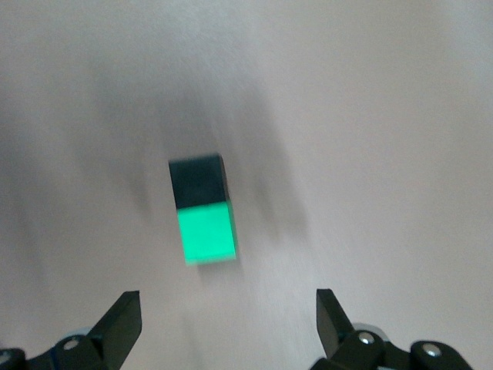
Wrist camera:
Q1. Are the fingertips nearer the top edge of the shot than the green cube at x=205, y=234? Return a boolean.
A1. False

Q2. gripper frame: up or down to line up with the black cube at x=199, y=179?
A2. Up

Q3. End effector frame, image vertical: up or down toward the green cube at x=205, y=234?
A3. Up

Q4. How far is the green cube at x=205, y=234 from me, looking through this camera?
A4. Approx. 19.2 centimeters

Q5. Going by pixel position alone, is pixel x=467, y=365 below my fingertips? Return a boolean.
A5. True

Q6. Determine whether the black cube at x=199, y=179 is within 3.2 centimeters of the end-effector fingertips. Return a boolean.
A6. False

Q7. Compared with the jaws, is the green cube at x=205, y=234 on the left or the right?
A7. Left

